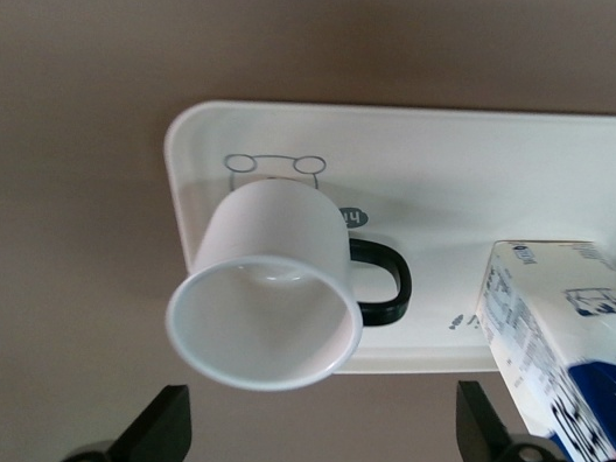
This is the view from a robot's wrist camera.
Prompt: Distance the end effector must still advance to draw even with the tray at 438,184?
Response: approx. 127 mm

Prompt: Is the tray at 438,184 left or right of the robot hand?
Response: right

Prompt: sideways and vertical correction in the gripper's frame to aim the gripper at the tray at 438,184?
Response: 62 mm to the right / 75 mm up

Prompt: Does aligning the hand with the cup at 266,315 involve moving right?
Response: no

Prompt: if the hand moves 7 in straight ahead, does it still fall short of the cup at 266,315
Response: no

